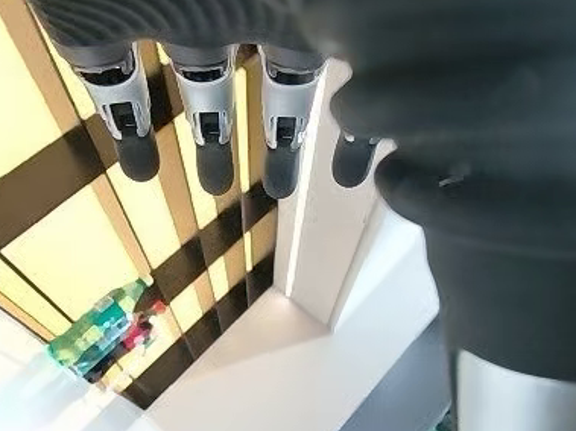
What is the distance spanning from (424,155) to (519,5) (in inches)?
0.76

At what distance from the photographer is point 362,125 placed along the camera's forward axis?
0.212ft

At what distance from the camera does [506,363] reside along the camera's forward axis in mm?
67

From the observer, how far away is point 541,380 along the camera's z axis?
2.58 inches

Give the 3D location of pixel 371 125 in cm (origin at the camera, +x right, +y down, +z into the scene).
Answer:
(1.0, -1.1, 6.4)

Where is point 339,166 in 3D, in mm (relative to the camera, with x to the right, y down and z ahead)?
(16, -15, 158)

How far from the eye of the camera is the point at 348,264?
48.34 inches

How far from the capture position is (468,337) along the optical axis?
0.229 feet

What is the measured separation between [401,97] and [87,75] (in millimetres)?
81

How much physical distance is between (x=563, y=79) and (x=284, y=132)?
0.106m

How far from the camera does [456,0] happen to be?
49 mm

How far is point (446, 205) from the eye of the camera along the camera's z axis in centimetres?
6.3

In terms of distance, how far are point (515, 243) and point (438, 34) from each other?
2.5 cm

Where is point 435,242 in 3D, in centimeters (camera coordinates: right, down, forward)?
(1.9, 0.4, 6.6)

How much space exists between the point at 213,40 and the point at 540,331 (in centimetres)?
6.2

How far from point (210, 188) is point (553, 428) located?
145 millimetres

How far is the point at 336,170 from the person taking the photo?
16.1 cm

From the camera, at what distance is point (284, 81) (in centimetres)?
13.3
